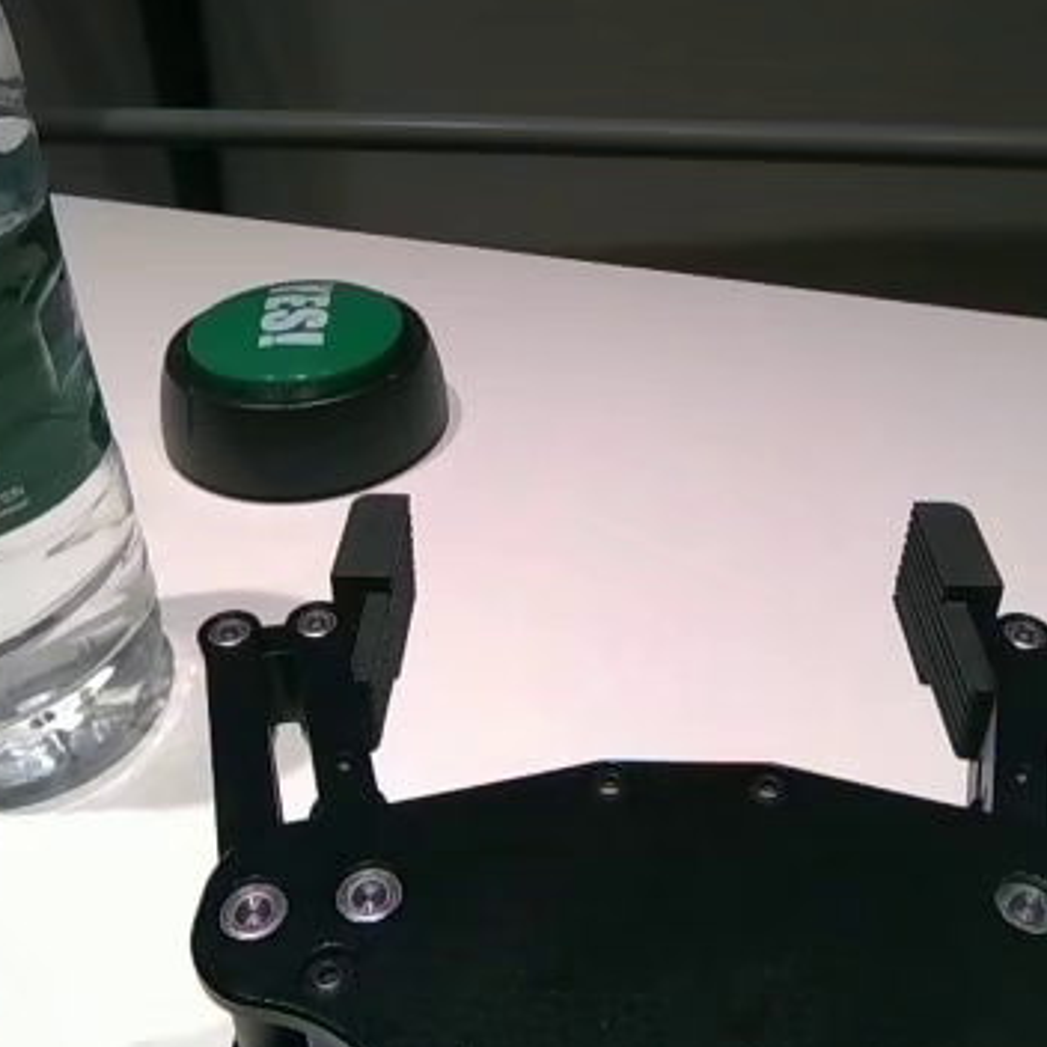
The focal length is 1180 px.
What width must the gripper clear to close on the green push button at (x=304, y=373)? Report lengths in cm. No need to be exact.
8 centimeters
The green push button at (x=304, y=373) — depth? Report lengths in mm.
327 millimeters
